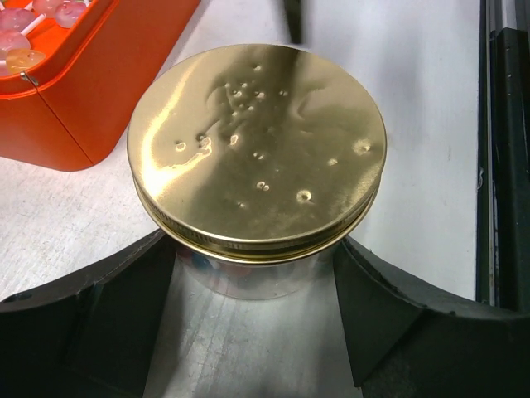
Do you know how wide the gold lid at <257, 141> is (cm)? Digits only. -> 7.5
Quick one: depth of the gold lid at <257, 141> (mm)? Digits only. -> 97
